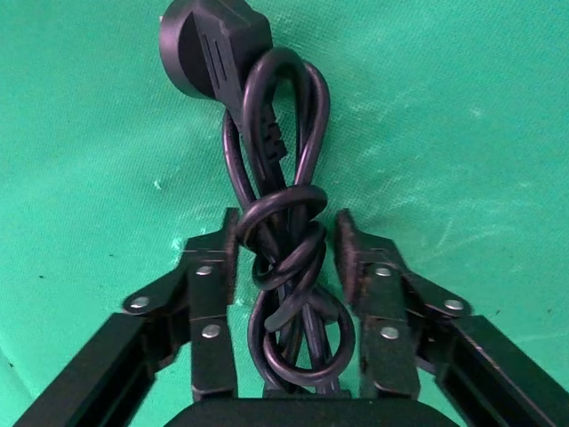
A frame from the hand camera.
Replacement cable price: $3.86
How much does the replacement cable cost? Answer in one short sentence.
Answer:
The replacement cable costs $3.86.
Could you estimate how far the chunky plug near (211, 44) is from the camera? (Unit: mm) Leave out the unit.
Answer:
127
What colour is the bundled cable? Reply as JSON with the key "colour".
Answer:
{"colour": "black"}
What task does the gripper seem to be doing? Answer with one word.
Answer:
Grasping
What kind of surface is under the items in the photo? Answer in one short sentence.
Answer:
The items are on a green fabric-like surface.
